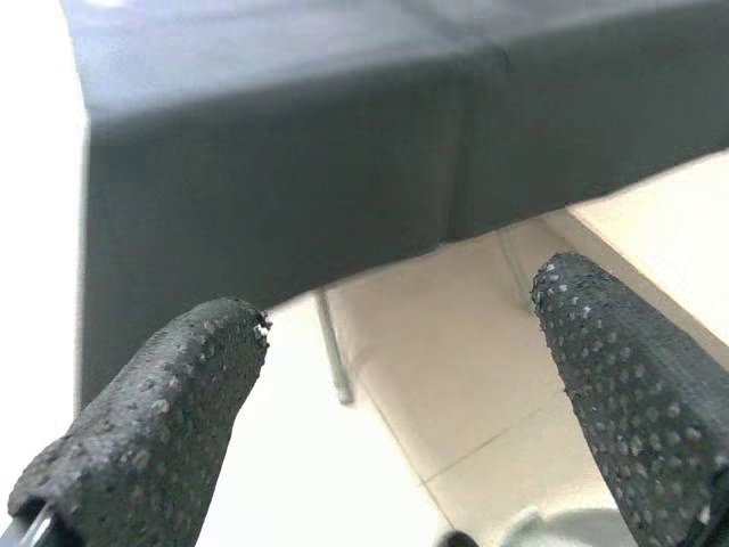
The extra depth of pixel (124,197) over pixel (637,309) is 119 mm.
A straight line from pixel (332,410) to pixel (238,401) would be 767 mm long.
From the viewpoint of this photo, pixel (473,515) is 735 mm away.
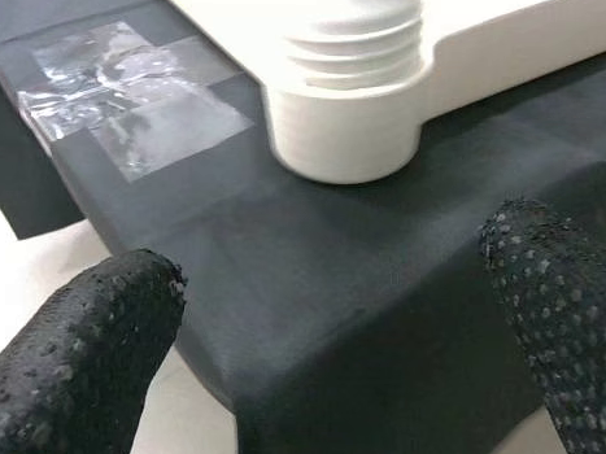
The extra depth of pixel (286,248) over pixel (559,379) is 84 mm.
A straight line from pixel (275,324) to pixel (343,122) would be 66 mm long.
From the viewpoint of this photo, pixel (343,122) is 164 mm away.
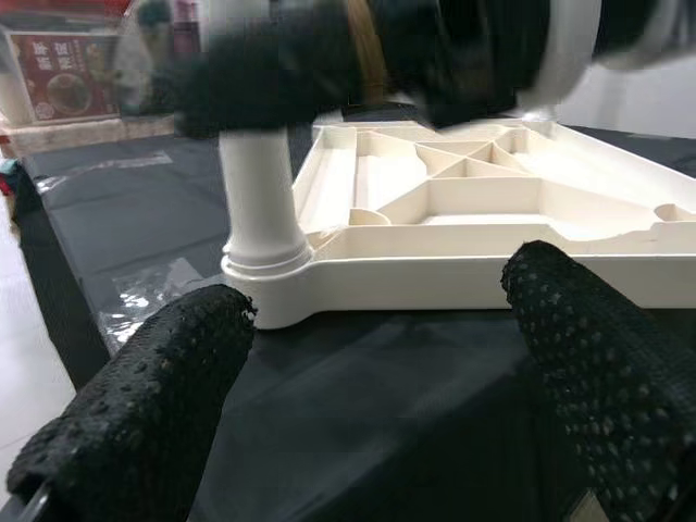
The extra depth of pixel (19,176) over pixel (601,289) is 614 mm.
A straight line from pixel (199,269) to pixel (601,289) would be 291 mm long.
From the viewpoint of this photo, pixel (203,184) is 522 mm away.
